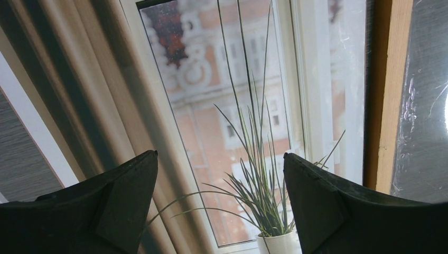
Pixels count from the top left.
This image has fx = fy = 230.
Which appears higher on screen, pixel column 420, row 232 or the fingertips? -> The fingertips.
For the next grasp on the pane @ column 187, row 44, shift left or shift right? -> Left.
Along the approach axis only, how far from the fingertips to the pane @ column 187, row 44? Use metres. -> 0.084 m.
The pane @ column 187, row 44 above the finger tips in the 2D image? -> Yes.
